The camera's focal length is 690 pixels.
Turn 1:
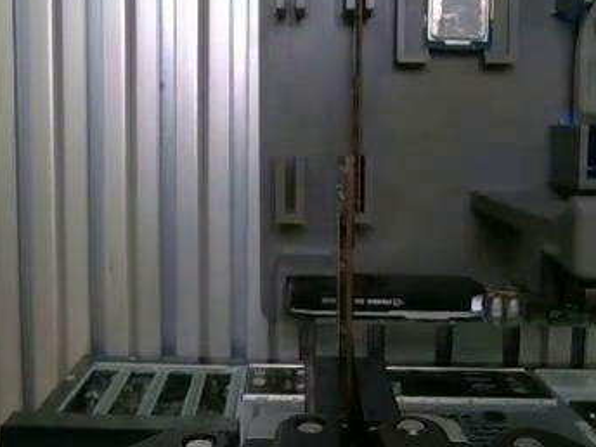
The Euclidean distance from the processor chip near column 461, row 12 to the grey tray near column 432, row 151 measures 74 millimeters.
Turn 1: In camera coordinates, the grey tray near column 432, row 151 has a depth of 372 millimeters.
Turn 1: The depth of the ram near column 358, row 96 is 360 millimeters.
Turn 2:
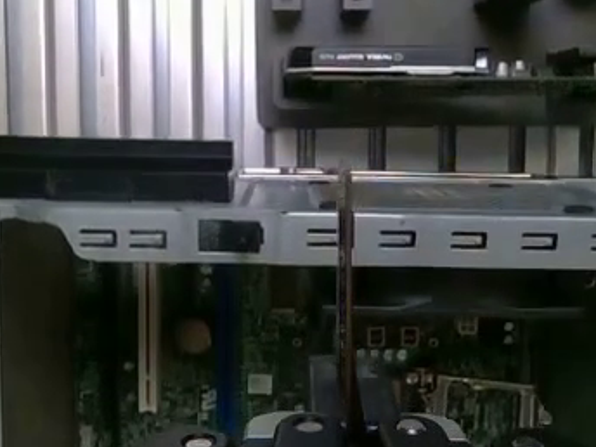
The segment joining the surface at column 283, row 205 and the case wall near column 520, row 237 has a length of 76 millimeters.
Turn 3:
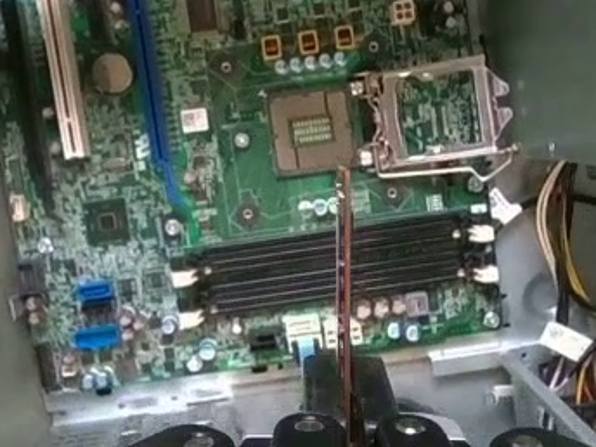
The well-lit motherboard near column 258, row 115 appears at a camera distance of 347 millimeters.
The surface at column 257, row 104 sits 346 millimeters from the camera.
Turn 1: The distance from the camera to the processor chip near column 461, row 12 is 351 millimeters.
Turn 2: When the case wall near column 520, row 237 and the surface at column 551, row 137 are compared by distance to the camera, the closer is the case wall near column 520, row 237.
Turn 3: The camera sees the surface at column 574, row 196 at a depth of 361 millimeters.
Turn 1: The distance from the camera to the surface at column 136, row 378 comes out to 358 millimeters.
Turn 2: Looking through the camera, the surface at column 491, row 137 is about 378 millimeters away.
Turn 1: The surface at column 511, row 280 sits 384 millimeters from the camera.
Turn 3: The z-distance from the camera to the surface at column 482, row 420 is 384 millimeters.
